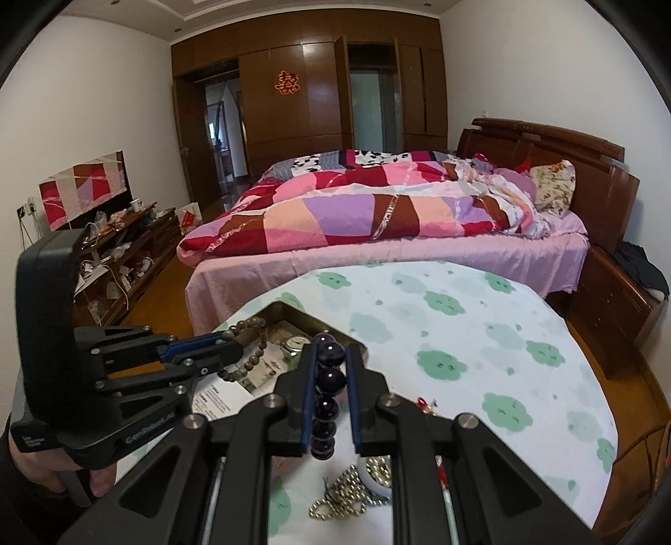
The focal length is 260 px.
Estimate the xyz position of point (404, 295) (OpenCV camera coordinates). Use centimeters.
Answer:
(12.3, 1.5, 40.1)

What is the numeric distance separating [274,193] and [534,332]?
115.6 cm

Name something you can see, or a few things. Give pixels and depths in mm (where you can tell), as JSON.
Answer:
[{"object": "cloud-patterned tablecloth", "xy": [462, 334], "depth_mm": 318}, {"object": "gold bead chain", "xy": [339, 499]}]

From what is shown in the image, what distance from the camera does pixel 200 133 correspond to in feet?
9.794

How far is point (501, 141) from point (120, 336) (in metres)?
2.527

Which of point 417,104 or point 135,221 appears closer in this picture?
point 135,221

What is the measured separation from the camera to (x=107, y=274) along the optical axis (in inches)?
46.80

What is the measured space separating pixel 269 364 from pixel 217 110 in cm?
454.2

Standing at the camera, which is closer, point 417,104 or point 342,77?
point 342,77

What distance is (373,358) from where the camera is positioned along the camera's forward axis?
1.018 feet

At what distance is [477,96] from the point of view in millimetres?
1853

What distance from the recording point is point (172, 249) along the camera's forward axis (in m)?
2.017

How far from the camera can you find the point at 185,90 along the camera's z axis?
2338 mm

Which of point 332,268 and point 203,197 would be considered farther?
point 203,197

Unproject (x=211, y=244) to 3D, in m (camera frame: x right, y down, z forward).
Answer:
(-0.435, -0.157, 0.885)

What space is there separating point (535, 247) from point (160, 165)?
335.2 centimetres

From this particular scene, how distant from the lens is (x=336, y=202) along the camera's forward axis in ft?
2.978

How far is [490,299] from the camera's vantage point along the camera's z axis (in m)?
0.362
